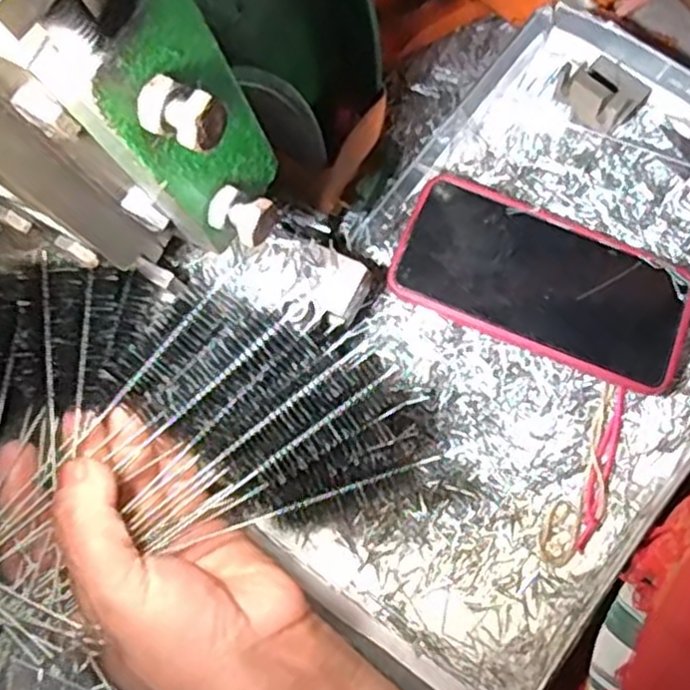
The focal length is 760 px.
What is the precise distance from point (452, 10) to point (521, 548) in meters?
0.326

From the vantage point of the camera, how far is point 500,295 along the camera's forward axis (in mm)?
394

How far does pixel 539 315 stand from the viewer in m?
0.391

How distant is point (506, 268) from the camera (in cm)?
39.8

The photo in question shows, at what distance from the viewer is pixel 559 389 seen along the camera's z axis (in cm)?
39.9

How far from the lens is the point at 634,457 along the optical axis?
0.389m

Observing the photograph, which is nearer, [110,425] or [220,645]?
[220,645]

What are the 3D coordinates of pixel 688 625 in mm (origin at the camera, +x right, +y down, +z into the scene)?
(143, 118, 294)

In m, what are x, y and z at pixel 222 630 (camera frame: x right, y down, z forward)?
(-0.041, 0.102, 0.280)

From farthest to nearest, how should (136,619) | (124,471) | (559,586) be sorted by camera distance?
(559,586), (124,471), (136,619)

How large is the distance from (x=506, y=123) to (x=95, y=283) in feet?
0.828

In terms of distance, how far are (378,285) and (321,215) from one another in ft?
0.161

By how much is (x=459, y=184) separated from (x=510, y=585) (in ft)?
0.708

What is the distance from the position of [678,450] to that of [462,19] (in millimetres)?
295

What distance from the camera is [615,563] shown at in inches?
14.15

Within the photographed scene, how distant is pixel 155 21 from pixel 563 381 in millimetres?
284

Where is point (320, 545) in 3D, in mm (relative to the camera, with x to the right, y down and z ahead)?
(-10, 104, 397)

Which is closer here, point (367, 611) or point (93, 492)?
point (93, 492)

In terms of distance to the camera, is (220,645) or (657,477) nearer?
(220,645)

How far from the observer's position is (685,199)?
0.417 meters

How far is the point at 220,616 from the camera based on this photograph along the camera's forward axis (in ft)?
0.927

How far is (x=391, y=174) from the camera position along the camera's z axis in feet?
1.475

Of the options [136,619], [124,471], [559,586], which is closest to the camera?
[136,619]
